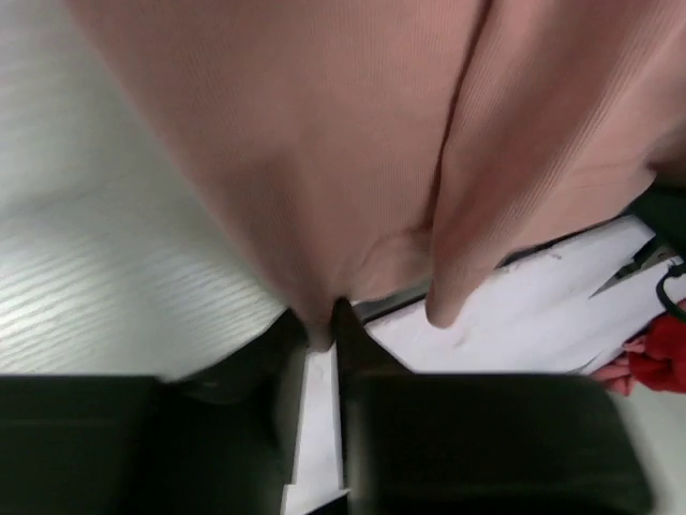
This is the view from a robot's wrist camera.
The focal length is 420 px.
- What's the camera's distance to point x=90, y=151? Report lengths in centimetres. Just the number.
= 7.6
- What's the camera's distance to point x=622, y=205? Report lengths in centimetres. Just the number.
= 16.7
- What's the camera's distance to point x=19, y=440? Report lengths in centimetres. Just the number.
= 3.2
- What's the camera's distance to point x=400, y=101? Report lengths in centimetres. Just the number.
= 9.4
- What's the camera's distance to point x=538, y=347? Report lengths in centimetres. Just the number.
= 36.3
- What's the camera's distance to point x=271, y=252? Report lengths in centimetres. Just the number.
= 11.1
